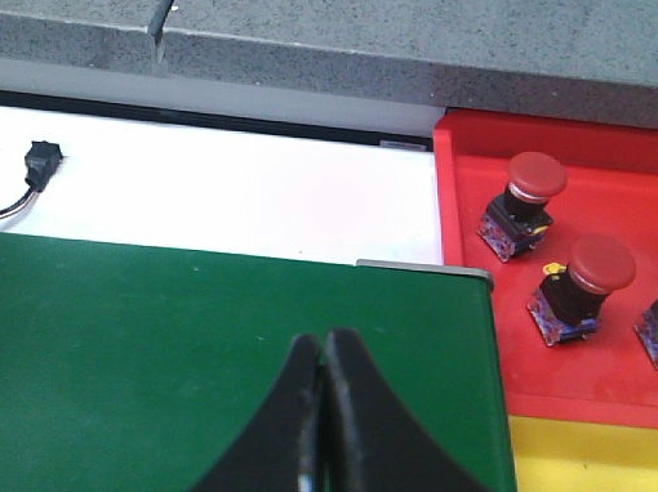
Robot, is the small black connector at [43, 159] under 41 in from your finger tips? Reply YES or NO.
YES.

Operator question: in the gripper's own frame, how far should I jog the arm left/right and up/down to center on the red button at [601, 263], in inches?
6.3 right, then 3.3 down

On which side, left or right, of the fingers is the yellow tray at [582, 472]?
right

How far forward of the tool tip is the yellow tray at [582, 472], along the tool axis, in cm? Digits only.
18.3

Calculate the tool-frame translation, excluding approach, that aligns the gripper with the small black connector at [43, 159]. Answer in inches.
8.1 left, then 2.3 down

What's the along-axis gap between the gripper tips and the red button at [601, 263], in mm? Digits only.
227

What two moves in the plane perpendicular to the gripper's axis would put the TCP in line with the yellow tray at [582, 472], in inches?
5.7 right, then 7.6 down

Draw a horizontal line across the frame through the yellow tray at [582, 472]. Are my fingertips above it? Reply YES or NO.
YES.

